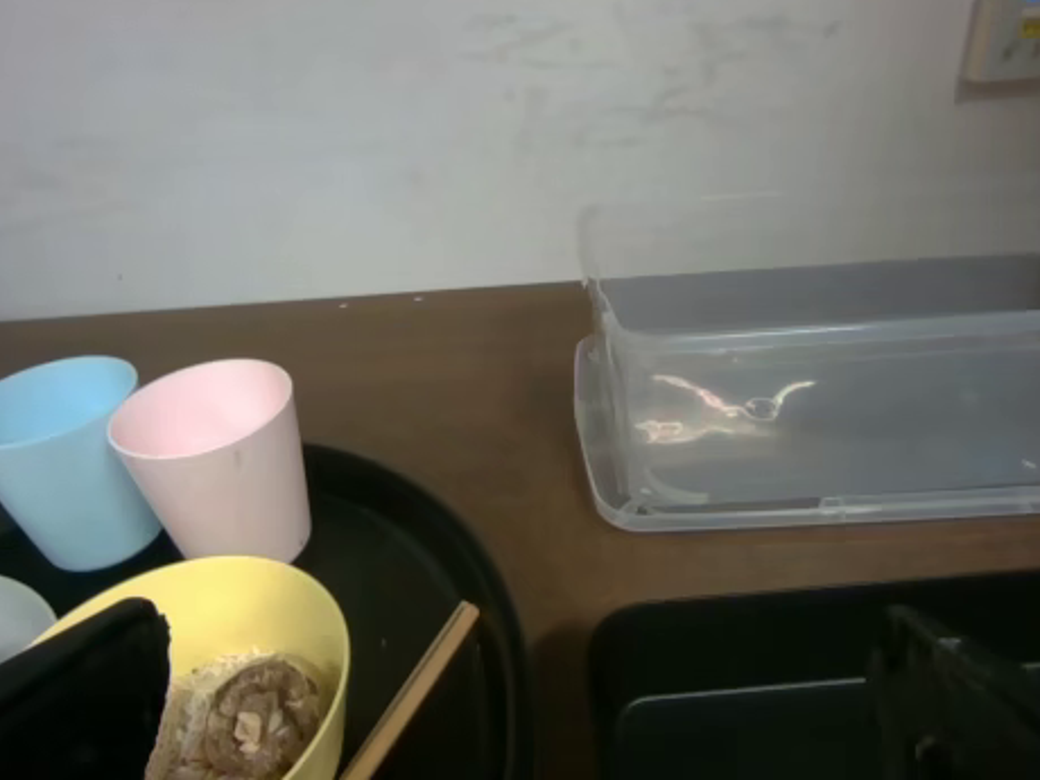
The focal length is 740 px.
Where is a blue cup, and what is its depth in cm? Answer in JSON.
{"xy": [26, 460], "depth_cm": 30.6}
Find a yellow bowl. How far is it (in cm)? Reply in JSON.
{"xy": [240, 602], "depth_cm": 28.3}
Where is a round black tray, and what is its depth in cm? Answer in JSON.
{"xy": [392, 555], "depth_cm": 33.8}
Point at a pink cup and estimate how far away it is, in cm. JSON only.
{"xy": [200, 403], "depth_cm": 34.1}
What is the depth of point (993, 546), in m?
0.324
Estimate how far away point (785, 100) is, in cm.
56.4
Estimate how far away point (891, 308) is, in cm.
49.6
